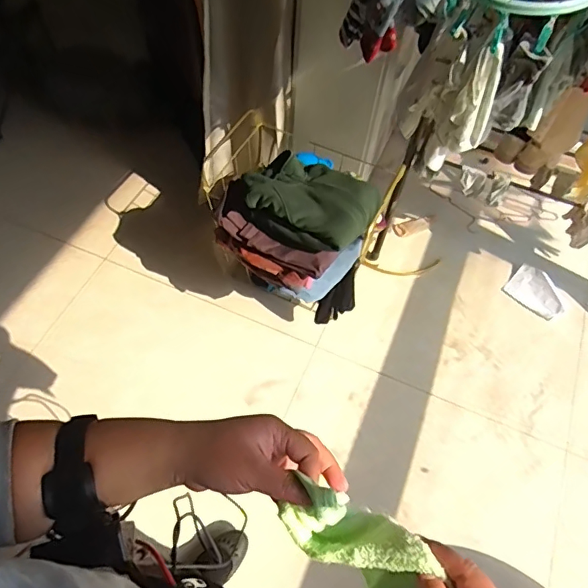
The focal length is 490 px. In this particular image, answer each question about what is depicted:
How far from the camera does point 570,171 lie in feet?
4.969

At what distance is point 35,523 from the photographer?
1.160ft

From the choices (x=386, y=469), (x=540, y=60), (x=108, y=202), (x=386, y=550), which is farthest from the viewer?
(x=108, y=202)

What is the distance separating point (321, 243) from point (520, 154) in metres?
0.795

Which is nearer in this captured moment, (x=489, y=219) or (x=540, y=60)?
(x=540, y=60)

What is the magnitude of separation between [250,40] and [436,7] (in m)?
0.472

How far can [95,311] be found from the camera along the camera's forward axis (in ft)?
5.207

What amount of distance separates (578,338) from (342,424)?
85.8 cm

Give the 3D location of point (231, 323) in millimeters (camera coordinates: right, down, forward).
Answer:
(-208, 99, 1609)

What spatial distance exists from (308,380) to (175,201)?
0.843 metres

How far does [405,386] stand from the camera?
149.9 centimetres

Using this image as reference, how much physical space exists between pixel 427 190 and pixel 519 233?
14.98 inches

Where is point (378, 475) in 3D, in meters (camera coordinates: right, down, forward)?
(0.232, 0.500, 1.338)

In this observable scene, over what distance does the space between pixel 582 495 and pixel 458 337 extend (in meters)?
0.549

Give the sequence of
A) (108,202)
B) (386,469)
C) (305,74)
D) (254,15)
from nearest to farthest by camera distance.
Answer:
(254,15), (386,469), (305,74), (108,202)

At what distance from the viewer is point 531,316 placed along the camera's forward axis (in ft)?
5.394

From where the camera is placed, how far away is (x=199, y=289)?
5.375 feet

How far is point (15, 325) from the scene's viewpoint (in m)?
1.529

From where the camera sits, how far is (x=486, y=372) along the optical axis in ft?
5.037

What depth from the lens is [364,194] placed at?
1132 millimetres

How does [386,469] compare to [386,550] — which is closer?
[386,550]

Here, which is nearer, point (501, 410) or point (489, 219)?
point (501, 410)

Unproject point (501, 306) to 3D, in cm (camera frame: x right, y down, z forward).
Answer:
(71.1, 4.3, 167.0)
